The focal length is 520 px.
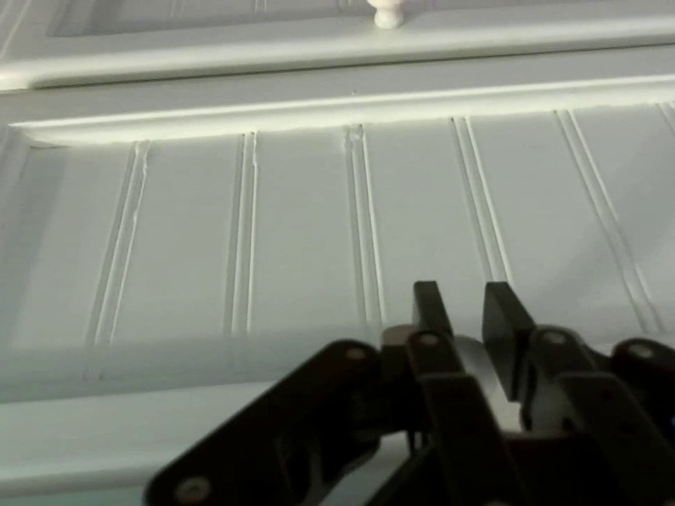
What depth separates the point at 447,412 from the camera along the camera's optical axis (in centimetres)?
9.1

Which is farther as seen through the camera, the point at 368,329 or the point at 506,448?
the point at 368,329

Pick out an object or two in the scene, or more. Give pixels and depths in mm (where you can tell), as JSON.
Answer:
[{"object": "knob", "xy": [388, 13]}, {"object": "topmost drawer", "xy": [294, 49], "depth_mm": 311}]

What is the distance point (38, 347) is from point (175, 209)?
84 millimetres

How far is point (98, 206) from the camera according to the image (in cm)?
26.6

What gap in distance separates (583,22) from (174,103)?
24.6 centimetres

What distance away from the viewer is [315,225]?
248 millimetres

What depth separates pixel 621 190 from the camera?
0.243 metres

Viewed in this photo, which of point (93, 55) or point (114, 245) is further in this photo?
point (93, 55)

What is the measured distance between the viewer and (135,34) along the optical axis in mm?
329

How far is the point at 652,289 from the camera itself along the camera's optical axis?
0.691 feet

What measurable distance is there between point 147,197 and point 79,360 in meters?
0.087

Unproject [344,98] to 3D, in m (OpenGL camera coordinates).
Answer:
(0.004, 0.084, -0.281)

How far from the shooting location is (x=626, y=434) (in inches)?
3.26

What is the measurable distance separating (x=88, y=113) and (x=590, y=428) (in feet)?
0.952

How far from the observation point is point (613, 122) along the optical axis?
0.269m

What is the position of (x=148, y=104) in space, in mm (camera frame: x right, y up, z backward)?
(-102, 81, -290)

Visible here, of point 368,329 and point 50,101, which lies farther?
point 50,101
